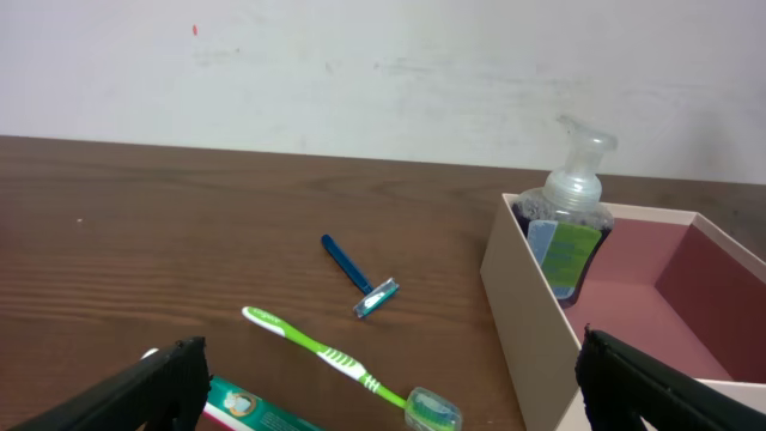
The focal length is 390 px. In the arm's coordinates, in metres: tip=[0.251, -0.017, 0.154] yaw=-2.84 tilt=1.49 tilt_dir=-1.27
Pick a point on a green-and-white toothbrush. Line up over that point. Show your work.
Green-and-white toothbrush: pixel (432, 413)
Spot straight below the gripper: below the picture
Error right in the picture ≈ 0.047 m
Error up in the picture ≈ 0.080 m
Picture right, in the arm's axes = (cos(yaw), sin(yaw)) = (cos(-2.84), sin(-2.84)) = (-0.955, -0.297)
Picture up, in the arm's axes = (-sin(yaw), cos(yaw)) = (0.297, -0.955)
Move = error right × picture right + error up × picture up = 0.047 × (-0.955, -0.297) + 0.080 × (0.297, -0.955) = (-0.021, -0.090) m
Goal = tip + move = (0.251, -0.017) + (-0.021, -0.090) = (0.230, -0.107) m
Length of the move = √((-0.021)² + (-0.090)²) = 0.092 m
Lined up before the move (within 0.02 m)? 0.092 ≥ 0.02, so no
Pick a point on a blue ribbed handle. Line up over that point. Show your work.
Blue ribbed handle: pixel (350, 268)
Spot straight below the gripper: below the picture
Error right in the picture ≈ -0.016 m
Error up in the picture ≈ 0.227 m
Picture right, in the arm's axes = (cos(yaw), sin(yaw)) = (cos(-2.84), sin(-2.84)) = (-0.955, -0.297)
Picture up, in the arm's axes = (-sin(yaw), cos(yaw)) = (0.297, -0.955)
Move = error right × picture right + error up × picture up = -0.016 × (-0.955, -0.297) + 0.227 × (0.297, -0.955) = (0.083, -0.212) m
Goal = tip + move = (0.251, -0.017) + (0.083, -0.212) = (0.334, -0.229) m
Length of the move = √(0.083² + (-0.212)²) = 0.228 m
Lined up before the move (within 0.02 m)? 0.228 ≥ 0.02, so no
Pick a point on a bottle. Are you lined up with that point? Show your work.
Bottle: pixel (565, 220)
Spot straight below the gripper: below the picture
Error right in the picture ≈ 0.148 m
Error up in the picture ≈ 0.197 m
Picture right, in the arm's axes = (cos(yaw), sin(yaw)) = (cos(-2.84), sin(-2.84)) = (-0.955, -0.297)
Picture up, in the arm's axes = (-sin(yaw), cos(yaw)) = (0.297, -0.955)
Move = error right × picture right + error up × picture up = 0.148 × (-0.955, -0.297) + 0.197 × (0.297, -0.955) = (-0.083, -0.232) m
Goal = tip + move = (0.251, -0.017) + (-0.083, -0.232) = (0.168, -0.249) m
Length of the move = √((-0.083)² + (-0.232)²) = 0.246 m
Lined up (within 0.02 m)? 0.246 ≥ 0.02, so no
